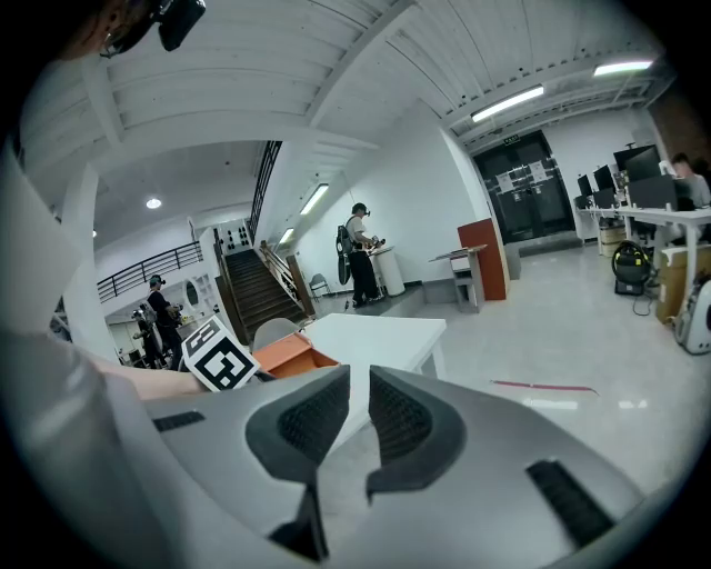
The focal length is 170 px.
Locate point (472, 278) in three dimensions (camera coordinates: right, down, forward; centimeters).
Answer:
(128.0, -7.4, 168.4)

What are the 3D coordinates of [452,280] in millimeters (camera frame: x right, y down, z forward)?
(1346, -62, 2234)

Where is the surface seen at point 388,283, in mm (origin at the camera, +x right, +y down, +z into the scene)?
(467, -15, 2664)

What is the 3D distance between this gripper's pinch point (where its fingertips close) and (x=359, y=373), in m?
0.240

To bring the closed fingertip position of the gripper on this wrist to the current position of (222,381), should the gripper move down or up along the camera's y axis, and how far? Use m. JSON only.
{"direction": "down", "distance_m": 0.062}

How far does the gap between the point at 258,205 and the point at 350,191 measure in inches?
119.94

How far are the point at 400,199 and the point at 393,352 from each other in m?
2.675

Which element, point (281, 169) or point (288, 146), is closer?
point (288, 146)

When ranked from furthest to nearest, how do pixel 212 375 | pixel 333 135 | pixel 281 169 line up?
1. pixel 281 169
2. pixel 333 135
3. pixel 212 375

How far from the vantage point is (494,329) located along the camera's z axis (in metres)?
1.340

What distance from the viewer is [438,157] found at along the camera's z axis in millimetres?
1822

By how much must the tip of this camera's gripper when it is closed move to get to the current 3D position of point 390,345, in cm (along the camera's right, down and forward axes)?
(8.2, 9.2, 28.2)

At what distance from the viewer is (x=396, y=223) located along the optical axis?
105.83 inches

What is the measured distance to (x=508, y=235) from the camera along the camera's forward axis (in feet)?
10.797

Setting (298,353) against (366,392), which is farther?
(298,353)

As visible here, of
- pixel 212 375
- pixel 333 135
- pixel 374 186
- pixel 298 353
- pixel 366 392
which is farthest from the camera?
pixel 374 186

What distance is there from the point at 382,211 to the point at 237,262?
5.272 metres

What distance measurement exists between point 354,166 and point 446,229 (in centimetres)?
214.7

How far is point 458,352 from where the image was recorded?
1.281 m

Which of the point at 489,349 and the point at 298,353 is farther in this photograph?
the point at 489,349

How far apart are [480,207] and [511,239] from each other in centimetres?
232.2

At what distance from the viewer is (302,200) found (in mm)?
3818

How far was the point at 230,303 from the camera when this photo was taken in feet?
8.247

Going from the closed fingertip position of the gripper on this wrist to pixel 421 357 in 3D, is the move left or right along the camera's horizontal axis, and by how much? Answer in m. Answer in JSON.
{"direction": "right", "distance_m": 0.136}

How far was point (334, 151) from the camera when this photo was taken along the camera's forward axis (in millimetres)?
2436

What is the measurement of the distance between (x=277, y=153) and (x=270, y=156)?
463mm

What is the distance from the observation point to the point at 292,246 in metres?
5.995
